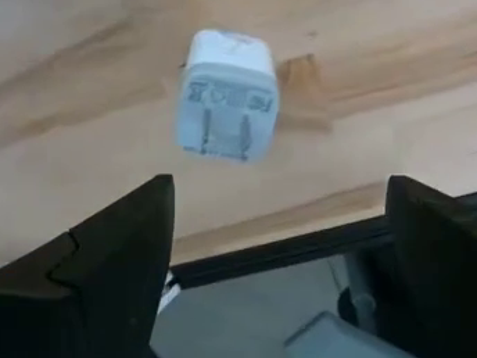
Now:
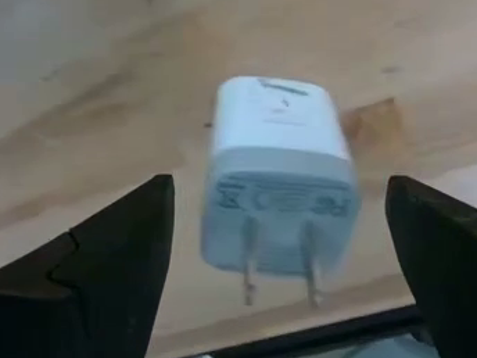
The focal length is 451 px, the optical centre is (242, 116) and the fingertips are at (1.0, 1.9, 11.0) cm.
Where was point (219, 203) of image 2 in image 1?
[188, 97]
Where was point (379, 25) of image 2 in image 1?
[305, 0]
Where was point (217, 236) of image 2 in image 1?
[184, 124]
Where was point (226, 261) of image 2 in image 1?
[190, 144]
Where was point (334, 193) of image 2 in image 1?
[263, 95]
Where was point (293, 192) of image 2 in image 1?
[236, 92]
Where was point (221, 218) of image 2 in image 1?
[188, 109]
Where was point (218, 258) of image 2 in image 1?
[185, 142]
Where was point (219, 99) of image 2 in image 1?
[192, 46]
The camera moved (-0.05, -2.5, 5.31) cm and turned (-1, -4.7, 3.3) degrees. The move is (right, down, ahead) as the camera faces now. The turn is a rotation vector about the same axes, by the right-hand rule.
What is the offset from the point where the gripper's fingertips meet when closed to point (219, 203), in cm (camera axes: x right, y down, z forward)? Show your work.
Match in image 1: (188, 97)
Lens distortion: small
Without the rotation = (188, 97) rotated by (1, 4.7, -3.3) degrees = (224, 91)
Disparity in y = 91 - 203 = -112 px
Pixels from centre = 91 - 116 = -25 px
Depth = (focal length * move down - pixels from centre * move ahead) / disparity = (451 * (-2.5) - (-25) * 5.31) / (-112) = (-1127.5 - (-132.75)) / (-112) = -994.75 / (-112) = 8.9 cm
Right of the camera = (x - centre x) * depth / focal length = (219 - 242) * 8.9 / 451 = -0.5 cm
Down from the camera = (y - centre y) * depth / focal length = (203 - 116) * 8.9 / 451 = 1.7 cm
From the fingertips = (right, down, depth) - fingertips = (-0.5, 1.7, 8.9) - (1.0, 1.9, 11.0) = (-1.5, -0.2, -2.1) cm
Would closing now pinch that exact spot? yes
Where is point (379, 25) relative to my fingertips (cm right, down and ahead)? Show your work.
Match in image 1: (305, 0)
Lens distortion: small
Without the rotation = (305, 0) rotated by (1, 4.7, -3.3) degrees = (336, -15)
Disparity in x = 336 - 379 = -43 px
Pixels from centre = 336 - 242 = 94 px
Depth = (focal length * move right - pixels from centre * move ahead) / disparity = (451 * (-0.05) - 94 * 5.31) / (-43) = (-22.55 - 499.14) / (-43) = -521.69 / (-43) = 12.1 cm
Right of the camera = (x - centre x) * depth / focal length = (379 - 242) * 12.1 / 451 = 3.7 cm
Down from the camera = (y - centre y) * depth / focal length = (25 - 116) * 12.1 / 451 = -2.4 cm
From the fingertips = (right, down, depth) - fingertips = (3.7, -2.4, 12.1) - (1.0, 1.9, 11.0) = (2.7, -4.3, 1.1) cm
Would closing now pinch that exact spot? no
